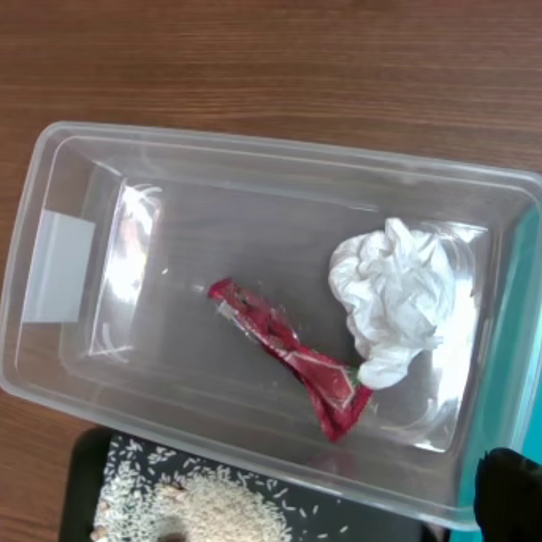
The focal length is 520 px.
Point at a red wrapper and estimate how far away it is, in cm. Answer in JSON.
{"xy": [338, 396], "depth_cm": 35.4}
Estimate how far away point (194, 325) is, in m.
0.414
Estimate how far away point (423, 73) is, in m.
0.376
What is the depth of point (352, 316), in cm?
34.1
